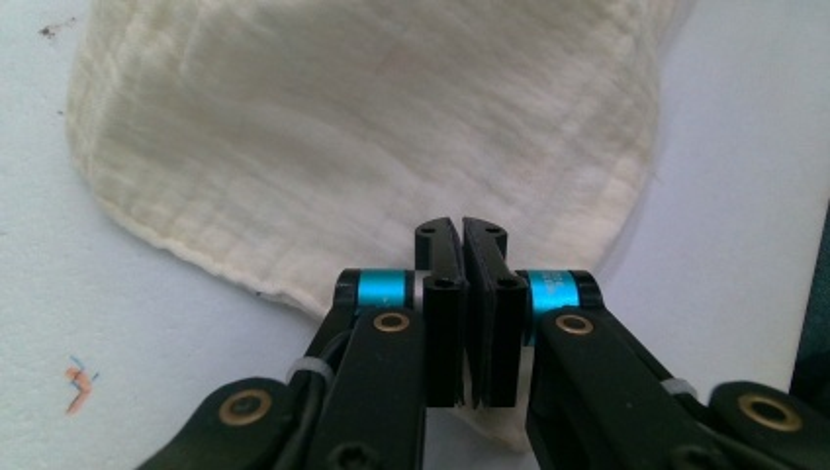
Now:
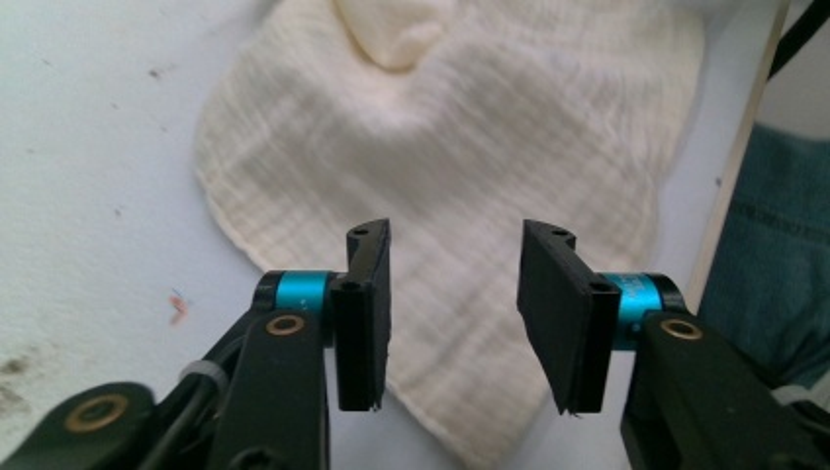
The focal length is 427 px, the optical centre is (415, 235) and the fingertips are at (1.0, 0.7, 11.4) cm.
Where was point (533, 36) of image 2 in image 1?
out of view
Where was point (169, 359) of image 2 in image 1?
[63, 467]
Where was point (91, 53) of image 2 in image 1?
out of view
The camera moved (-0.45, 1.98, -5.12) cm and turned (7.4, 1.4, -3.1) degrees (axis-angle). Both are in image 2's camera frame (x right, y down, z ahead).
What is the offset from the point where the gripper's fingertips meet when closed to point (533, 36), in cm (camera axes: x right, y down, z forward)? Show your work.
In image 1: out of view, so can't triangulate
Estimated depth ~ 23.1 cm
Right of the camera = (x - centre x) * depth / focal length = (533 - 415) * 23.1 / 427 = 6.4 cm
Down from the camera = (y - centre y) * depth / focal length = (36 - 235) * 23.1 / 427 = -10.8 cm
From the fingertips = (right, down, depth) - fingertips = (6.4, -10.8, 23.1) - (1.0, 0.7, 11.4) = (5.4, -11.5, 11.7) cm
If I closed now, would that point be between the fingertips? no
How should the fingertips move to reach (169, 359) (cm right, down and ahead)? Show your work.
In image 1: (63, 467)
Lens distortion: small
With the camera's turn undone = (63, 467) rotated by (-7.4, -1.4, 3.1) degrees = (0, 528)
Shift in x = 0 - 169 = -169 px
Pixels from centre = 0 - 415 = -415 px
Depth = (focal length * move right - pixels from centre * move ahead) / shift = (427 * (-0.45) - (-415) * (-5.12)) / (-169) = (-192.15 - 2124.8) / (-169) = -2316.95 / (-169) = 13.7 cm
Right of the camera = (x - centre x) * depth / focal length = (169 - 415) * 13.7 / 427 = -7.9 cm
Down from the camera = (y - centre y) * depth / focal length = (359 - 235) * 13.7 / 427 = 4.0 cm
From the fingertips = (right, down, depth) - fingertips = (-7.9, 4.0, 13.7) - (1.0, 0.7, 11.4) = (-8.9, 3.3, 2.3) cm
If I closed now, would that point be between the fingertips? no
